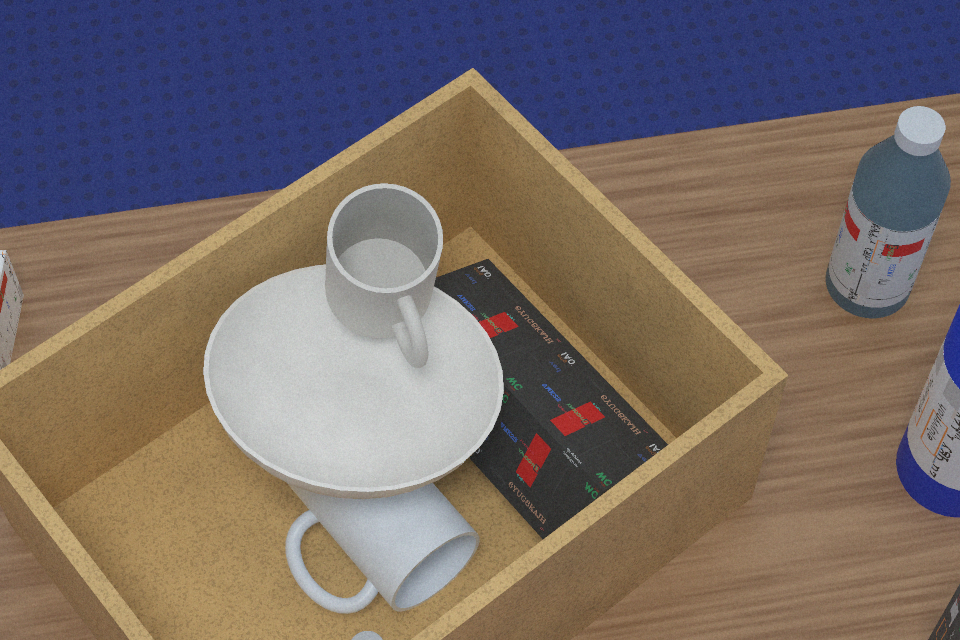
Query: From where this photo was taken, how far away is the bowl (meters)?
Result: 1.22 m
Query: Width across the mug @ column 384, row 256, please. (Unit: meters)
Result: 0.07 m
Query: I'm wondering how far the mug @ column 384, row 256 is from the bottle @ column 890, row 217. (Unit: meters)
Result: 0.33 m
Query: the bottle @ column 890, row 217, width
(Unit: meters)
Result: 0.06 m
